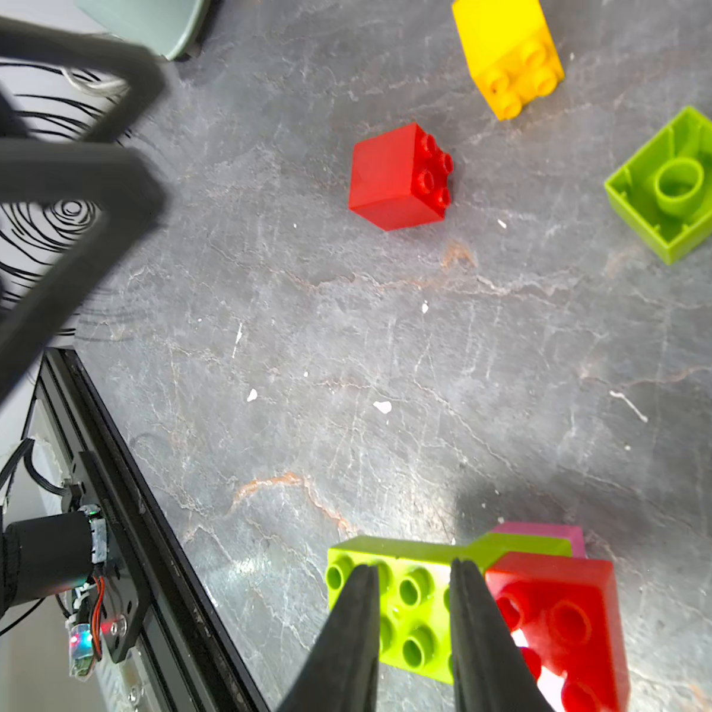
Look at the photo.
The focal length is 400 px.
**Which way do you tap the yellow brick at pixel 505,35, right or left in this view, to open the gap between it and the lime square brick at pixel 687,184?**
left

**Which direction in the camera image, right or left, would you advise sending the gripper so it ends up nearer the lime square brick at pixel 687,184?**
right

